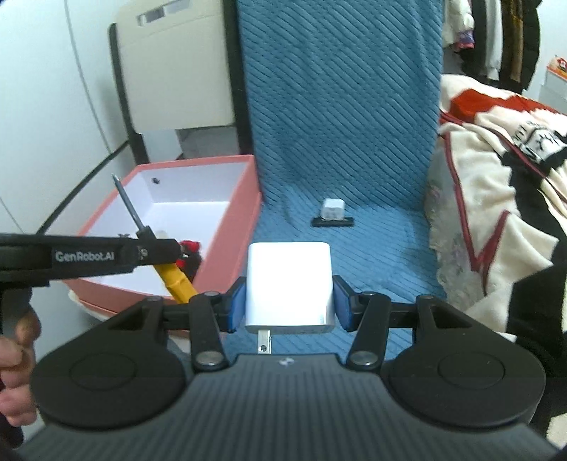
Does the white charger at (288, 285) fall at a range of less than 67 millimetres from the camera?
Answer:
no
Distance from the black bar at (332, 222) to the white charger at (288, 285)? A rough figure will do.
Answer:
approx. 395 millimetres
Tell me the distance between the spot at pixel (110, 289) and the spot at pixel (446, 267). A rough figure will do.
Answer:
approx. 516 millimetres
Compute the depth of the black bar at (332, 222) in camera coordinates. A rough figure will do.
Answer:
approx. 511 millimetres
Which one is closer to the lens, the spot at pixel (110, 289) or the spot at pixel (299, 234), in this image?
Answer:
the spot at pixel (110, 289)
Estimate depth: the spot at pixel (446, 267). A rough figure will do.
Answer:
approx. 372 millimetres
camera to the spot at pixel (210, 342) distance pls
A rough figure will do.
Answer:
approx. 63 millimetres
